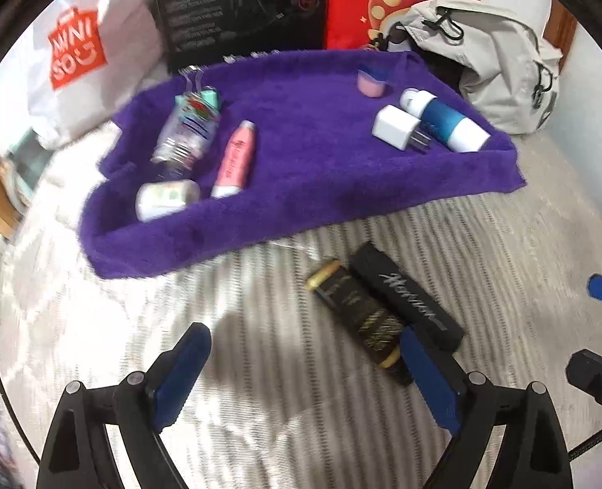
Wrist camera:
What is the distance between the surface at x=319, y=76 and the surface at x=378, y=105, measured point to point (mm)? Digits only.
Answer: 82
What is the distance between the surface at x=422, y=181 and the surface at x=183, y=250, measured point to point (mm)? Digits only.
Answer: 147
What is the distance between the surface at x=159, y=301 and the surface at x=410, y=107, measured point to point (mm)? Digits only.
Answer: 249
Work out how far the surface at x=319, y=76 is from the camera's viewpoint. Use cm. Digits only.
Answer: 24.2
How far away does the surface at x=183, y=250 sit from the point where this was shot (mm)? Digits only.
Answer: 125
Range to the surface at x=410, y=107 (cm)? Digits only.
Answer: 18.8
